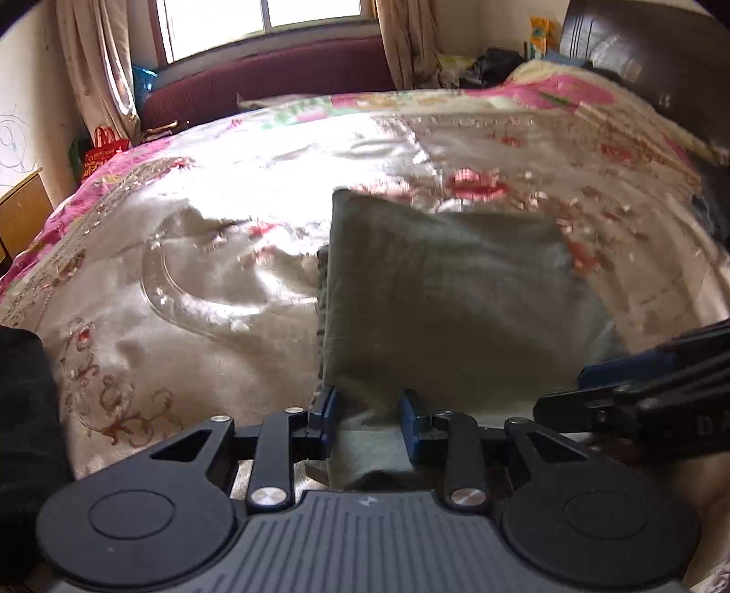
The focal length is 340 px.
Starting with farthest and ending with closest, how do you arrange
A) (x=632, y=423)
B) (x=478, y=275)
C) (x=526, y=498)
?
(x=478, y=275), (x=632, y=423), (x=526, y=498)

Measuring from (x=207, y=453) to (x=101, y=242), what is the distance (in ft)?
1.59

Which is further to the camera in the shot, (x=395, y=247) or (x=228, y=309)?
(x=228, y=309)

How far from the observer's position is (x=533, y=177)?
0.43m

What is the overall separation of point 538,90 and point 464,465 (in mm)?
1175

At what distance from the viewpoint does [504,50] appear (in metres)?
1.28

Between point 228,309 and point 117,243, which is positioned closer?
point 228,309

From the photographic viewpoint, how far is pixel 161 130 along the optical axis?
4.742 ft

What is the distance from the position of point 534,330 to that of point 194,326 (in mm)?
248

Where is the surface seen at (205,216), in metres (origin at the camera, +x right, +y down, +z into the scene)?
(-0.205, -0.125, 0.380)

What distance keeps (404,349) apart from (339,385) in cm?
3.8

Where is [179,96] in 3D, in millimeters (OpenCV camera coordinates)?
(-1145, -1327, 1502)

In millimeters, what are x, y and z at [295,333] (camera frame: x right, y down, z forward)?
(-49, 12, 228)

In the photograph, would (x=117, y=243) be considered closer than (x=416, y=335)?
No

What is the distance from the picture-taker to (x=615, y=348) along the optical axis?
0.18 m

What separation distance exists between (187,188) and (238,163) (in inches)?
4.72

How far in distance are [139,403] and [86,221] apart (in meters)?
0.61

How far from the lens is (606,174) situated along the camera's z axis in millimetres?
480

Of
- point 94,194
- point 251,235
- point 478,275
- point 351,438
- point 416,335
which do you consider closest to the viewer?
point 351,438

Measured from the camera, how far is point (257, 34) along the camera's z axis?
5.000 ft

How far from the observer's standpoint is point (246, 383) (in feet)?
0.68

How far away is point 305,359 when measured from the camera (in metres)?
0.21

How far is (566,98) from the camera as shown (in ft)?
2.34
